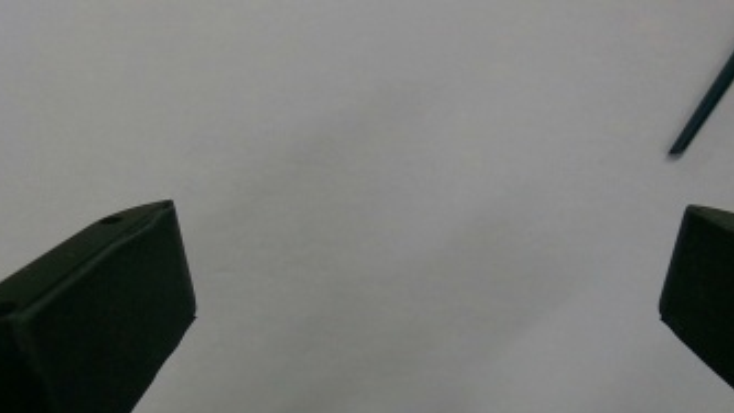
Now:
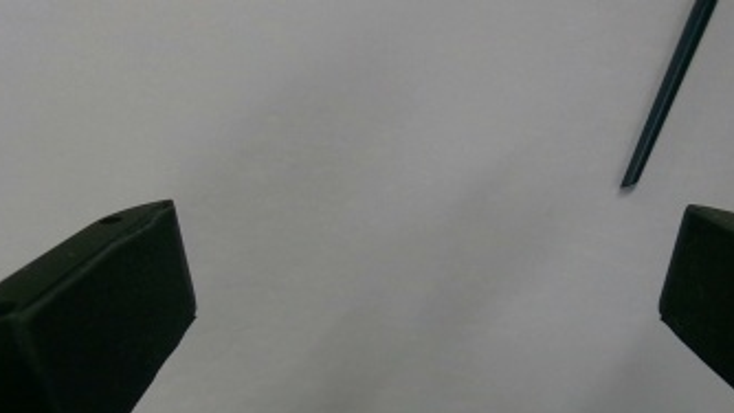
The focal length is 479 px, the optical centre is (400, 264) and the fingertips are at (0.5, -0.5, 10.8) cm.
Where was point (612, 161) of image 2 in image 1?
[663, 131]
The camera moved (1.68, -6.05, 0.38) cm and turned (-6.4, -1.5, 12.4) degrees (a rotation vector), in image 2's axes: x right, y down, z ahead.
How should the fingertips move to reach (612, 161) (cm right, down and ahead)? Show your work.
Same point in image 1: (663, 131)
Lens distortion: small
Corrected for the turn = (663, 131) rotated by (6.4, 1.5, -12.4) degrees = (649, 10)
Parallax in y = 10 − 161 = -151 px
Pixels from centre = 10 − 264 = -254 px
Depth = (focal length × move down − pixels from centre × move ahead) ÷ parallax = (479 × (-6.05) − (-254) × 0.38) ÷ (-151) = (-2897.95 − (-96.52)) ÷ (-151) = -2801.43 ÷ (-151) = 18.6 cm
Right of the camera = (x − centre x) × depth ÷ focal length = (612 − 400) × 18.6 ÷ 479 = 8.2 cm
Down from the camera = (y − centre y) × depth ÷ focal length = (161 − 264) × 18.6 ÷ 479 = -4.0 cm
From the fingertips = (right, down, depth) − fingertips = (8.2, -4.0, 18.6) − (0.5, -0.5, 10.8) = (7.7, -3.5, 7.8) cm
Would the fingertips close on that exact spot? no
